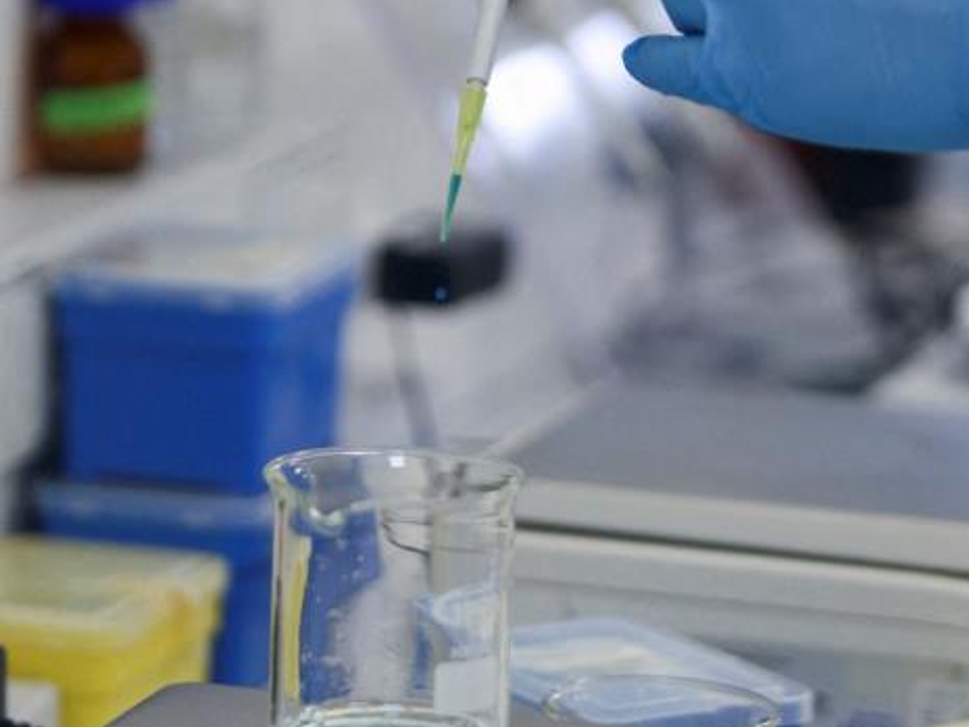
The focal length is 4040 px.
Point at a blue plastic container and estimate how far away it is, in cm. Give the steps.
Pixel: (657, 661)
Edges: (513, 638), (813, 709)
Span in the image = sqrt((813 - 513)^2 + (709 - 638)^2) = 308 px
Real span ≈ 9.5 cm
Distance from the camera = focal length * real span / span in the image = 4040 * 9.5 / 308 = 124.6 cm
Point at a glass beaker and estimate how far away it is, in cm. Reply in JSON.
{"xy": [390, 632], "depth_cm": 108.0}
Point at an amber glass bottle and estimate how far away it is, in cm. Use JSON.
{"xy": [90, 57], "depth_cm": 165.4}
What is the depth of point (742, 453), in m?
1.453
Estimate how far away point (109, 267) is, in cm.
158.3
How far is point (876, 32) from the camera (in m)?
1.153
